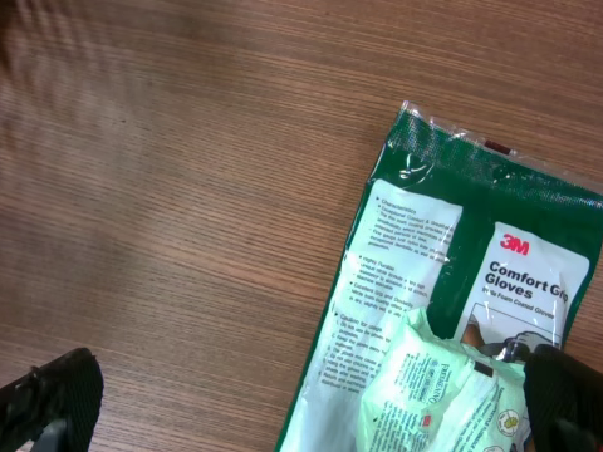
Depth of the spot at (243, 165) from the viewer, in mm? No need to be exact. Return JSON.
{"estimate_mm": 245}

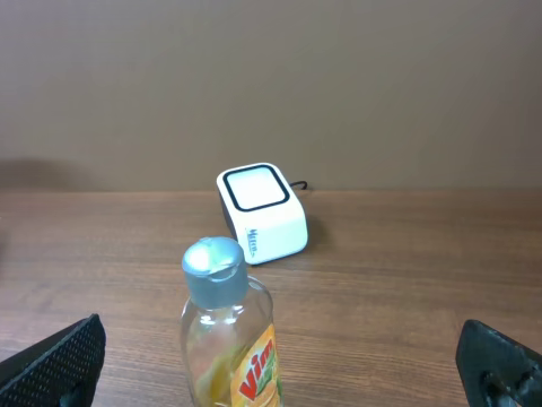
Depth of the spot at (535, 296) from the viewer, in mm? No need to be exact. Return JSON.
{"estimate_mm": 352}

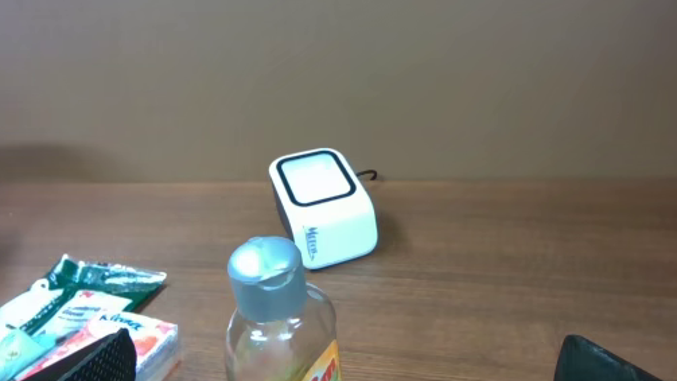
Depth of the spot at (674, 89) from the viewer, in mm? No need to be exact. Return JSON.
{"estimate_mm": 510}

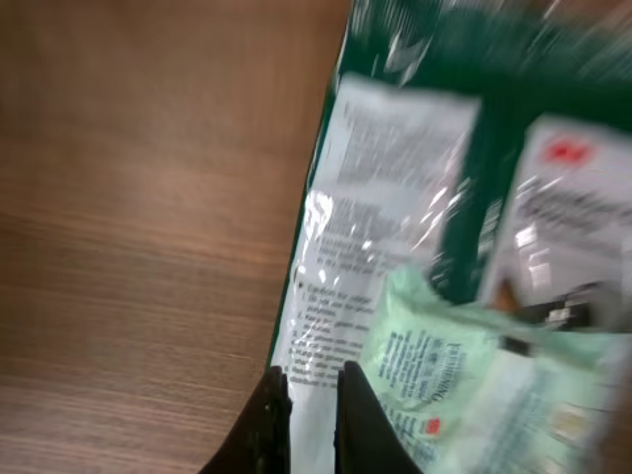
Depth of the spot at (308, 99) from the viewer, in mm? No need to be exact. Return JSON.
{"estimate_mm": 173}

